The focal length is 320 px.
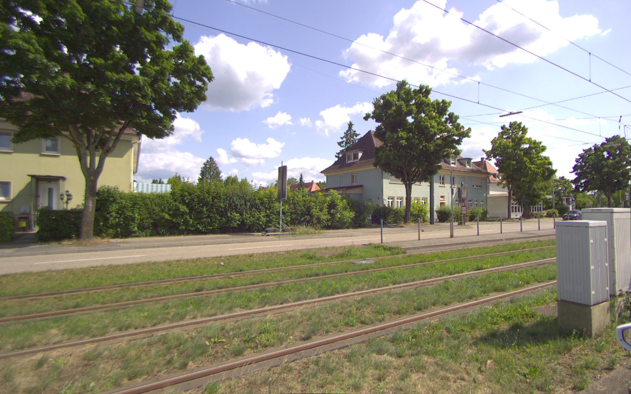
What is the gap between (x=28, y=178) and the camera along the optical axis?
1950 cm

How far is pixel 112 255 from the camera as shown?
940 centimetres

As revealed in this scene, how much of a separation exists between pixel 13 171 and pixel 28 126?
861 centimetres

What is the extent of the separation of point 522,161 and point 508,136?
5.67m

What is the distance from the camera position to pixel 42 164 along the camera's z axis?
1984 centimetres

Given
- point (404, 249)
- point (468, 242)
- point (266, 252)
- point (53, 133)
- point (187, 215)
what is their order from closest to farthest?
point (266, 252)
point (404, 249)
point (468, 242)
point (187, 215)
point (53, 133)

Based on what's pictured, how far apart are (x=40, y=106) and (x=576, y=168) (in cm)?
7374

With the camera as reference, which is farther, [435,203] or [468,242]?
[435,203]

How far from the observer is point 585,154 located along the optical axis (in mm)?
57375

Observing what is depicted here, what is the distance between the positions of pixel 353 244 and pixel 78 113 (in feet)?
41.5

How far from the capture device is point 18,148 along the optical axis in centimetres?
1930

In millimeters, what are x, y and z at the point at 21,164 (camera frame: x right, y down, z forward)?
(-17750, -2009, 19364)

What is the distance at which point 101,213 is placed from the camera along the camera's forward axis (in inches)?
660

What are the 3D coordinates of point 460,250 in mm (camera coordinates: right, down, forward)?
(4766, 1645, 10830)

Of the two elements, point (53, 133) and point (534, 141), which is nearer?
point (53, 133)

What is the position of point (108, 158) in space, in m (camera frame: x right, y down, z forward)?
(-13.94, -2.63, 21.59)

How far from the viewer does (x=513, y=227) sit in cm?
1842

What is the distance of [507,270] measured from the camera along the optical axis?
7.36m

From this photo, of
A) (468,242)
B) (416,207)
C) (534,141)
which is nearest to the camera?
(468,242)

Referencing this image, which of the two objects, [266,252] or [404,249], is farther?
[404,249]

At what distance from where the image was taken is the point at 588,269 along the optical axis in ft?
11.7

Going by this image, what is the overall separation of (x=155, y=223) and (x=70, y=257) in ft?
31.4

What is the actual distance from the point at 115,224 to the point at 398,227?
17.6 meters
